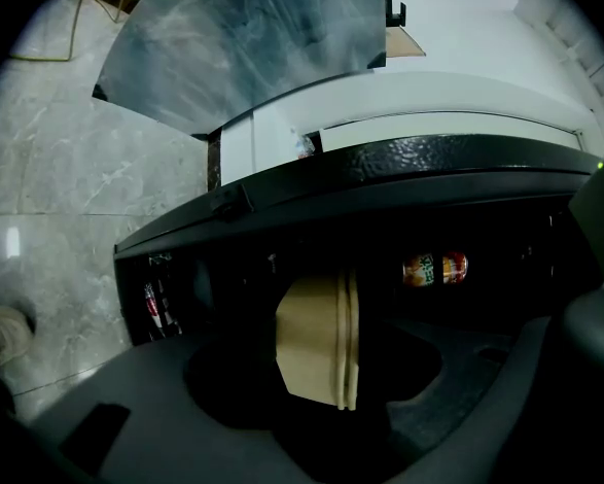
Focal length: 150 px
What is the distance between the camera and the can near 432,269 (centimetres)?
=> approx. 21.0 centimetres
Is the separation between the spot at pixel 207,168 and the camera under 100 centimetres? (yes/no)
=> yes
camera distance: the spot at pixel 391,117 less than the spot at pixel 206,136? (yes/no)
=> yes
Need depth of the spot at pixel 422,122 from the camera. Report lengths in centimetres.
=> approx. 47.3 centimetres
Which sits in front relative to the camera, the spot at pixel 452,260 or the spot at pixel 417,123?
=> the spot at pixel 452,260
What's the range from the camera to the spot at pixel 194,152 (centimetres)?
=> approx. 58.5 centimetres
